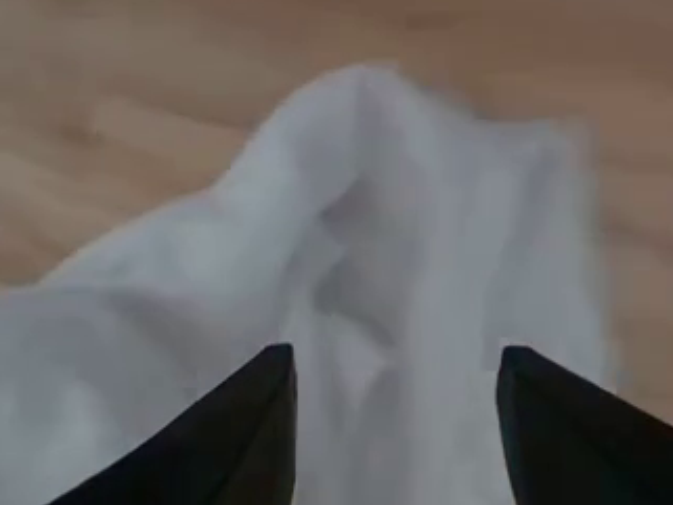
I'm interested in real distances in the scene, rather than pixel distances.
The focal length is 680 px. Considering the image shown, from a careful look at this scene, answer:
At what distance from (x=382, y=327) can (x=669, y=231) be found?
0.373 ft

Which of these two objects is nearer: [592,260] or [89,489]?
[89,489]

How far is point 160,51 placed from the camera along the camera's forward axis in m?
0.365

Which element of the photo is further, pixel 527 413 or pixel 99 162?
pixel 99 162

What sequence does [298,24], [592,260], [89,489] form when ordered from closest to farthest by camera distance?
[89,489] < [592,260] < [298,24]

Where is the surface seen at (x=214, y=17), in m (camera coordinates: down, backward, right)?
(-0.122, -0.353, -0.063)

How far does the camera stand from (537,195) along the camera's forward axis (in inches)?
10.51

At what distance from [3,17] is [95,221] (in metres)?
0.168

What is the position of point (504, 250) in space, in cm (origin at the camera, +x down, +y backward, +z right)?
(-0.1, -26.9, 6.6)

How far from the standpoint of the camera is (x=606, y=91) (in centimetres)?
26.1

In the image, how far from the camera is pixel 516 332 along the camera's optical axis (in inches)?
10.32

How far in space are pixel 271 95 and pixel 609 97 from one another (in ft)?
0.502

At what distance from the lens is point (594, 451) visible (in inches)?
2.86

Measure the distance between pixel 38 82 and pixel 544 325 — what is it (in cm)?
32.2

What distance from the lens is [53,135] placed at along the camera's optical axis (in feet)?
1.287

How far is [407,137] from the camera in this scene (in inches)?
10.80

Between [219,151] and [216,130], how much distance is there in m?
0.011

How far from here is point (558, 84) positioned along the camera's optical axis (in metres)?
0.270

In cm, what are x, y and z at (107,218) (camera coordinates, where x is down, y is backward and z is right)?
(-1.8, -36.3, -12.2)

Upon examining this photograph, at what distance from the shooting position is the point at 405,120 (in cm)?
27.3

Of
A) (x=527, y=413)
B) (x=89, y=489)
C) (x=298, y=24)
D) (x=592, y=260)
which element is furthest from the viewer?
(x=298, y=24)

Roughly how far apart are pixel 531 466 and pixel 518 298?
180 millimetres

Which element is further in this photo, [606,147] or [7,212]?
[7,212]
